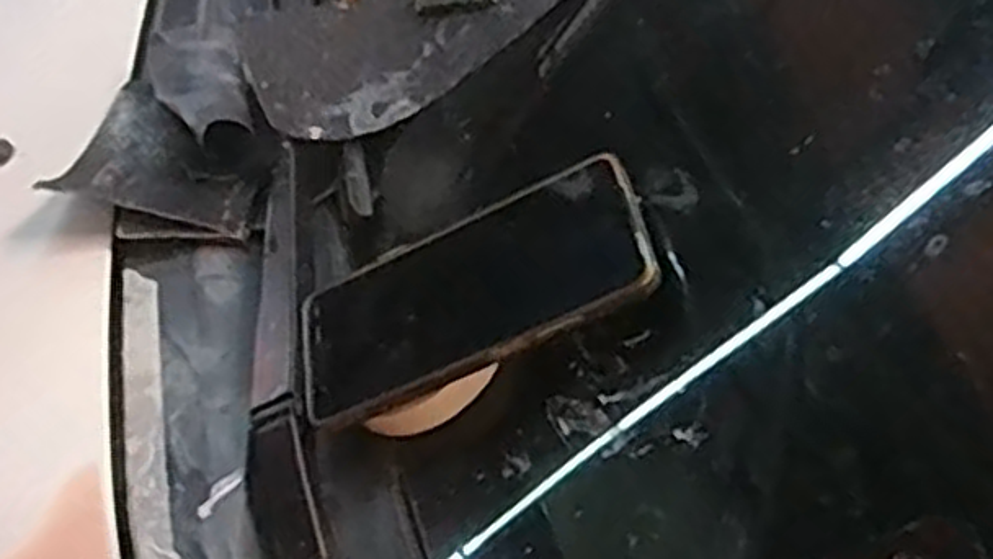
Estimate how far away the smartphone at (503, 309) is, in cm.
44.6
